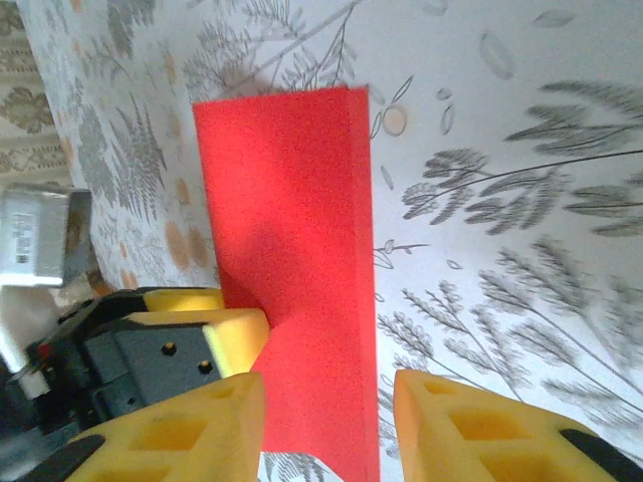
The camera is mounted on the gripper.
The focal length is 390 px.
Of the surface at (517, 203) and the surface at (70, 32), nearest the camera position is the surface at (517, 203).
Straight-line distance, the surface at (70, 32) to the surface at (453, 392): 46 centimeters.
In this image, the depth of the surface at (536, 178) is roughly 10 centimeters.
The surface at (243, 180) is at a depth of 18 centimeters.
From the viewpoint of this photo, the surface at (46, 372) is 15 centimeters away.
Checking the surface at (178, 382) against the surface at (453, 392), the one with less depth is the surface at (453, 392).
The actual distance between the surface at (243, 180) and the surface at (178, 382) is close to 9 centimeters.
The distance of the surface at (46, 372) from the surface at (517, 203) is about 18 centimeters.
